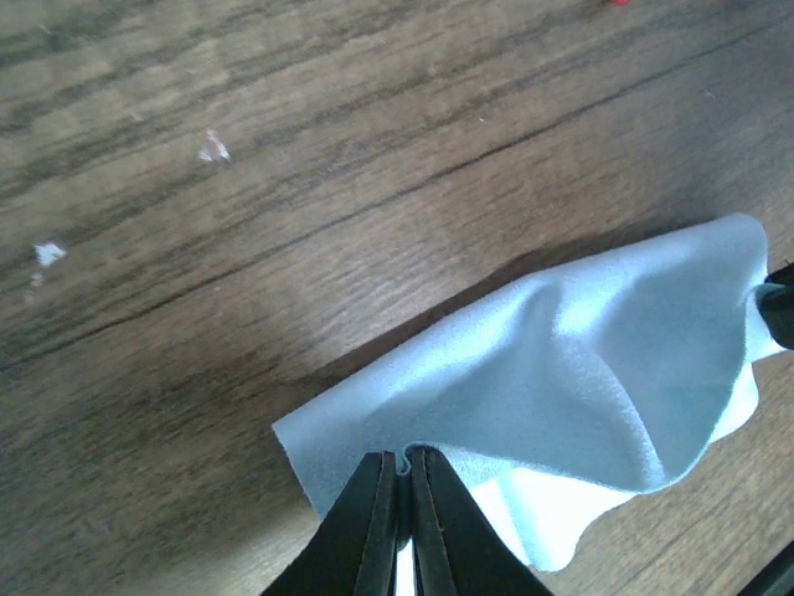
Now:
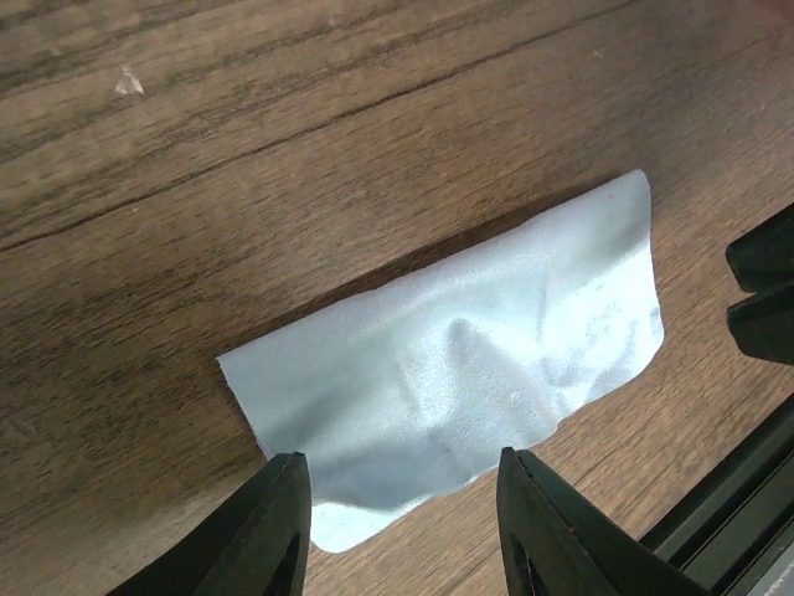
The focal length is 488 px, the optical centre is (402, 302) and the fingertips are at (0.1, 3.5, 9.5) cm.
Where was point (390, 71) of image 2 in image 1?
[491, 123]
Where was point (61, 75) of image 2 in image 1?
[142, 143]
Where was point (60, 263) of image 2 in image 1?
[136, 351]
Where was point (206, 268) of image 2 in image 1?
[290, 349]
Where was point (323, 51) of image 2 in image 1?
[421, 103]
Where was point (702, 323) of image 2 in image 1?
out of view
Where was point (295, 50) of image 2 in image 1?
[392, 103]
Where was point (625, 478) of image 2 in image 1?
[707, 549]
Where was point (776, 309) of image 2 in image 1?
out of view
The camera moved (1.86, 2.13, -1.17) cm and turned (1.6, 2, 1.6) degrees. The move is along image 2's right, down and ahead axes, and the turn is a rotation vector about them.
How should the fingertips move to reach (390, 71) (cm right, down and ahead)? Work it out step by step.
Match in image 1: (491, 123)
Lens distortion: small
Corrected for the turn = (491, 123) rotated by (-1.6, -2, -1.6) degrees = (468, 137)
Parallax in x = 468 - 390 = 78 px
Pixels from centre = 468 - 402 = 66 px
Depth = (focal length · move right - pixels from centre · move ahead) / parallax = (488 · 1.86 - 66 · (-1.17)) / 78 = (907.68 - (-77.22)) / 78 = 984.9 / 78 = 12.6 cm
Right of the camera = (x - centre x) · depth / focal length = (390 - 402) · 12.6 / 488 = -0.3 cm
Down from the camera = (y - centre y) · depth / focal length = (71 - 302) · 12.6 / 488 = -6.0 cm
From the fingertips = (right, down, depth) - fingertips = (-0.3, -6.0, 12.6) - (0.1, 3.5, 9.5) = (-0.4, -9.5, 3.1) cm
Would the fingertips close on that exact spot? no
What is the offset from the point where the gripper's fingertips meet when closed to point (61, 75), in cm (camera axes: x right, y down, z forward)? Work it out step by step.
Match in image 1: (142, 143)
Lens distortion: small
Corrected for the turn = (142, 143) rotated by (-1.6, -2, -1.6) degrees = (118, 163)
Parallax in y = 163 - 75 = 88 px
Pixels from centre = 163 - 302 = -139 px
Depth = (focal length · move down - pixels from centre · move ahead) / parallax = (488 · 2.13 - (-139) · (-1.17)) / 88 = (1039.44 - 162.63) / 88 = 876.81 / 88 = 10.0 cm
Right of the camera = (x - centre x) · depth / focal length = (61 - 402) · 10.0 / 488 = -7.0 cm
Down from the camera = (y - centre y) · depth / focal length = (75 - 302) · 10.0 / 488 = -4.7 cm
From the fingertips = (right, down, depth) - fingertips = (-7.0, -4.7, 10.0) - (0.1, 3.5, 9.5) = (-7.1, -8.2, 0.5) cm
Would the fingertips close on that exact spot? no
